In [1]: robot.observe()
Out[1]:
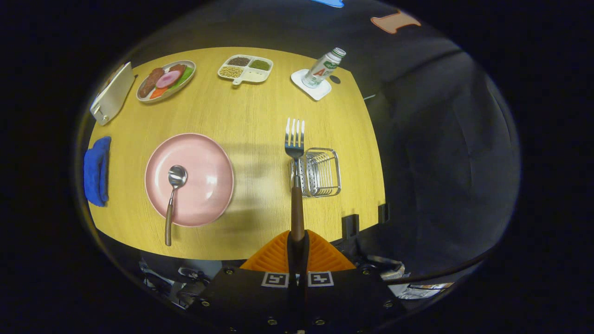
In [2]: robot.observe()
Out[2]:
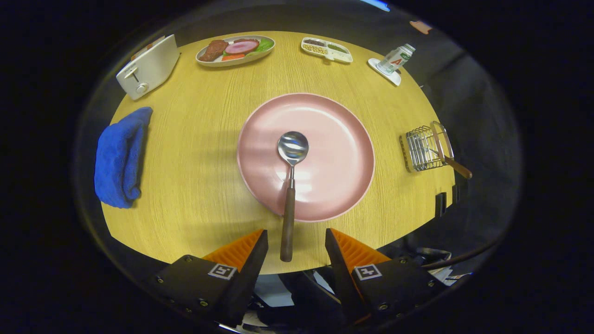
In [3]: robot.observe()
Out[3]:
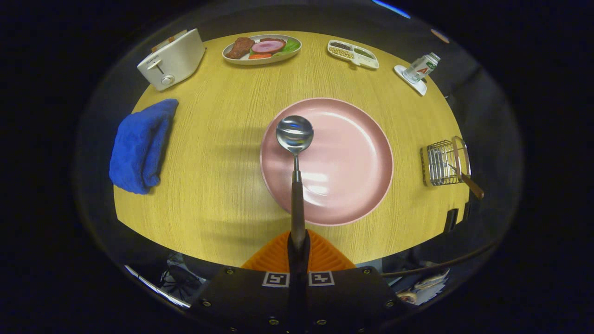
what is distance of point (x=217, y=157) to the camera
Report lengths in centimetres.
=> ~20.6cm.
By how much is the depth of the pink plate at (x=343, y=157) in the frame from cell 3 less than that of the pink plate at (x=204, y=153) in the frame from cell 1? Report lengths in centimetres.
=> 4.8cm.
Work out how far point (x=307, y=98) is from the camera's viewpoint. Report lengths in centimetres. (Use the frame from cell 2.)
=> ~21.9cm.
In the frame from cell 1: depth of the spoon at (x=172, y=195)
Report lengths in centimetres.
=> ~22.8cm.
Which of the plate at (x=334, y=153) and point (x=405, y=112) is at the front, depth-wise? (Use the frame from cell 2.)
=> The plate at (x=334, y=153).
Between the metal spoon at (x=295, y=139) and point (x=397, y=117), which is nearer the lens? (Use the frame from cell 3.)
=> The metal spoon at (x=295, y=139).
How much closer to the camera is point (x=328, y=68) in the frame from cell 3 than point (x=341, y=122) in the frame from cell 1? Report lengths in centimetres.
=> 20.6cm.
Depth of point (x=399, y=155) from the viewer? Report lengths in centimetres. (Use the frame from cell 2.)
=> ~28.3cm.
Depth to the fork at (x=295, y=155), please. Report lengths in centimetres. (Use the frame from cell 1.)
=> ~17.7cm.
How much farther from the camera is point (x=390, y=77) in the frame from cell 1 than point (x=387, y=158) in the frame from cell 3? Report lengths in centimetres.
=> 35.2cm.
